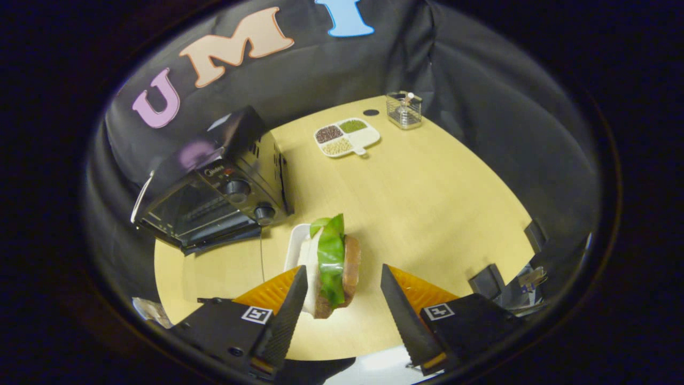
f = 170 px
Q: Looking from the camera, how much further away is the spot at pixel (440, 189) than the spot at pixel (219, 136) in inches? Number only.
A: 4.5
Q: Looking from the camera, how much further away is the spot at pixel (230, 201) than the spot at pixel (416, 316) in inches? Number only.
A: 6.2
Q: Looking from the camera, how much further away is the spot at pixel (308, 179) than the spot at pixel (237, 292) in inches? Number only.
A: 5.2
Q: Camera-to-spot at pixel (380, 296) range in inches? Number only.
A: 8.9
